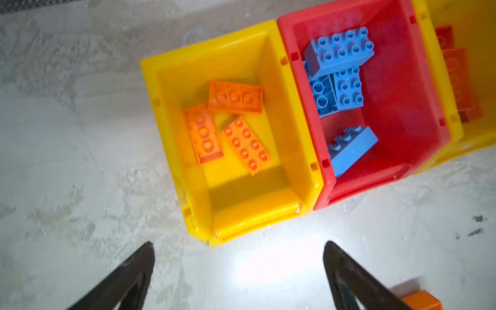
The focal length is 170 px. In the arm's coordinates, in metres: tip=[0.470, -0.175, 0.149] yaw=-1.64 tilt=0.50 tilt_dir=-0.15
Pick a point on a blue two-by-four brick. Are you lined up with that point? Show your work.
Blue two-by-four brick: at (359, 139)
Going straight down, the gripper lands at: (232, 195)
Gap right in the picture ~ 0.142 m
Gap up in the picture ~ 0.064 m
Picture right, in the arm's axes = (cos(yaw), sin(yaw)) = (cos(-1.64), sin(-1.64)) = (-0.069, -0.998)
Picture up, in the arm's axes = (-sin(yaw), cos(yaw)) = (0.998, -0.069)
Move = gap right * picture right + gap up * picture up = 0.142 * (-0.069, -0.998) + 0.064 * (0.998, -0.069) = (0.054, -0.146) m
New position = tip + move = (0.470, -0.175) + (0.054, -0.146) = (0.524, -0.321) m
Distance to move = sqrt(0.054**2 + (-0.146)**2) = 0.156 m
Lined up (within 0.02 m)? 0.156 >= 0.02, so no
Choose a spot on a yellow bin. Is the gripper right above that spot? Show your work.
Yellow bin: at (231, 202)
Going straight down, the gripper lands at: (232, 195)
Gap right in the picture ~ -0.001 m
Gap up in the picture ~ -0.008 m
Picture right, in the arm's axes = (cos(yaw), sin(yaw)) = (cos(-1.64), sin(-1.64)) = (-0.069, -0.998)
Picture up, in the arm's axes = (-sin(yaw), cos(yaw)) = (0.998, -0.069)
Move = gap right * picture right + gap up * picture up = -0.001 * (-0.069, -0.998) + (-0.008) * (0.998, -0.069) = (-0.008, 0.002) m
New position = tip + move = (0.470, -0.175) + (-0.008, 0.002) = (0.462, -0.173) m
Distance to move = sqrt((-0.008)**2 + 0.002**2) = 0.008 m
Lined up (within 0.02 m)? 0.008 < 0.02, so yes
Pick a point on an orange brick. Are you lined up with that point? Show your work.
Orange brick: at (248, 149)
Going straight down, the gripper lands at: (232, 195)
Gap right in the picture ~ 0.020 m
Gap up in the picture ~ 0.055 m
Picture right, in the arm's axes = (cos(yaw), sin(yaw)) = (cos(-1.64), sin(-1.64)) = (-0.069, -0.998)
Picture up, in the arm's axes = (-sin(yaw), cos(yaw)) = (0.998, -0.069)
Move = gap right * picture right + gap up * picture up = 0.020 * (-0.069, -0.998) + 0.055 * (0.998, -0.069) = (0.054, -0.024) m
New position = tip + move = (0.470, -0.175) + (0.054, -0.024) = (0.524, -0.199) m
Distance to move = sqrt(0.054**2 + (-0.024)**2) = 0.059 m
Lined up (within 0.02 m)? 0.059 >= 0.02, so no
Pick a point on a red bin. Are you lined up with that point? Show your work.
Red bin: at (402, 112)
Going straight down, the gripper lands at: (232, 195)
Gap right in the picture ~ 0.173 m
Gap up in the picture ~ 0.087 m
Picture right, in the arm's axes = (cos(yaw), sin(yaw)) = (cos(-1.64), sin(-1.64)) = (-0.069, -0.998)
Picture up, in the arm's axes = (-sin(yaw), cos(yaw)) = (0.998, -0.069)
Move = gap right * picture right + gap up * picture up = 0.173 * (-0.069, -0.998) + 0.087 * (0.998, -0.069) = (0.075, -0.179) m
New position = tip + move = (0.470, -0.175) + (0.075, -0.179) = (0.545, -0.354) m
Distance to move = sqrt(0.075**2 + (-0.179)**2) = 0.194 m
Lined up (within 0.02 m)? 0.194 >= 0.02, so no
